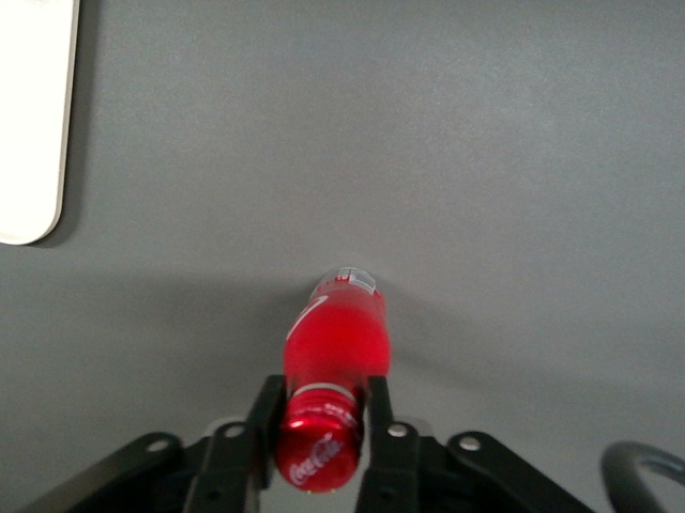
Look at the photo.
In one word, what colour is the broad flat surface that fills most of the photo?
Grey

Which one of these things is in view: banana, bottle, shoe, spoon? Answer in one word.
Bottle

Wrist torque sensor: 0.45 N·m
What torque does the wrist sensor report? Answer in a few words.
0.45 N·m

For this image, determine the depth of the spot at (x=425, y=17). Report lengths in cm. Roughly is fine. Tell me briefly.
In this image, the depth of the spot at (x=425, y=17) is roughly 27 cm.

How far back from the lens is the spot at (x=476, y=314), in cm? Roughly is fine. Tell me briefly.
Measured from the camera, the spot at (x=476, y=314) is 29 cm away.

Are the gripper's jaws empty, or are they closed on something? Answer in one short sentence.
The jaws are closed on an object.

